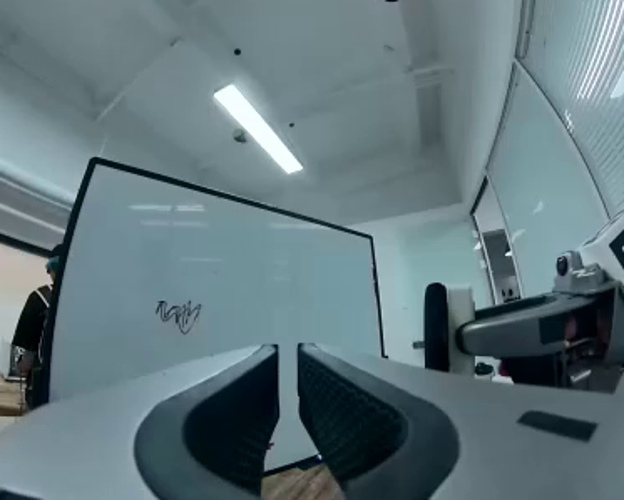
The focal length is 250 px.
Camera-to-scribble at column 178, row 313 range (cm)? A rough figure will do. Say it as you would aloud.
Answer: sixty-one centimetres
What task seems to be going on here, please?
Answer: Possibly wiping or writing on a whiteboard.
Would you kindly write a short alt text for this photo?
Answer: A wide-angle view past dark gripper fingers toward a whiteboard with a small black scribble in a bright room.
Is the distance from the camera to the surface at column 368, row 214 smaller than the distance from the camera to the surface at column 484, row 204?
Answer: no
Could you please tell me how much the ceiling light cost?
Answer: Can't tell from the photo.
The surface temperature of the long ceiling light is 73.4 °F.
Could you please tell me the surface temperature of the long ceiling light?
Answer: The surface temperature of the long ceiling light is 73.4 °F.
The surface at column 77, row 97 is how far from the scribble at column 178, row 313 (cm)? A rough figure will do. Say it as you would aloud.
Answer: two hundred fifty-seven centimetres
